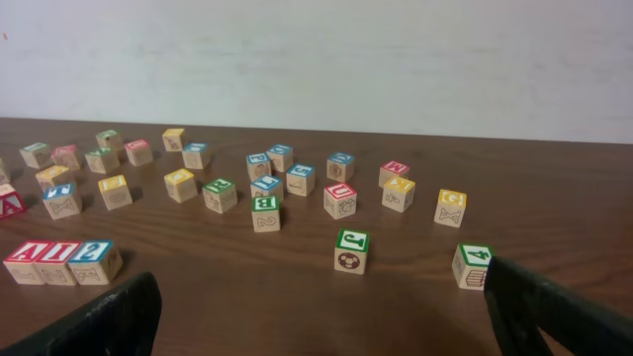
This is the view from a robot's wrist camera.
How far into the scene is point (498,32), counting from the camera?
0.50 m

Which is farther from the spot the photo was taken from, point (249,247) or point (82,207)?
Point (82,207)

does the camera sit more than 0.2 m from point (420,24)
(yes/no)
Yes

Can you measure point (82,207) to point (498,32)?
0.66 m

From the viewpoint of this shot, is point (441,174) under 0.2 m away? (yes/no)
No

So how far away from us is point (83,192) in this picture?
0.45 m

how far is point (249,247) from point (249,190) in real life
0.11 m

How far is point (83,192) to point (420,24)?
0.57 m

